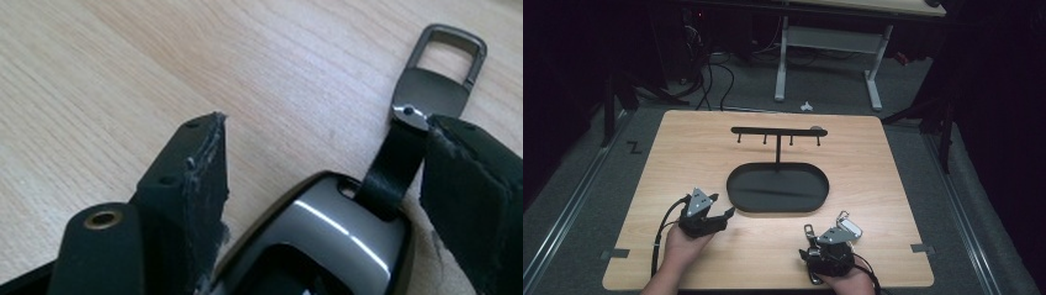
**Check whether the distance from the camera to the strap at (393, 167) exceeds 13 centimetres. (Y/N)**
N

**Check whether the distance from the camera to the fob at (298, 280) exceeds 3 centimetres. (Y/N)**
Y

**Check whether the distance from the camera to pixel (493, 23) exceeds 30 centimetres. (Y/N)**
N

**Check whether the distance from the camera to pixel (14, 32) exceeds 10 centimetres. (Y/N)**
Y

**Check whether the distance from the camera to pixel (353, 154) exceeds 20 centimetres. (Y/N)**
N

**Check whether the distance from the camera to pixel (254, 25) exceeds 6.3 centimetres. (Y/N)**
Y

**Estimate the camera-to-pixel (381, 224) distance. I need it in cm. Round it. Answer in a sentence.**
Pixel (381, 224) is at a depth of 9 centimetres.

